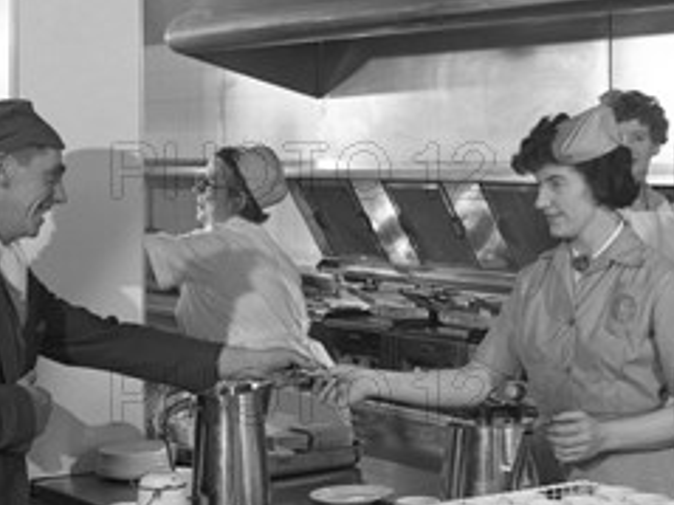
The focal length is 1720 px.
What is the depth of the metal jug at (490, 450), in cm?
363.7
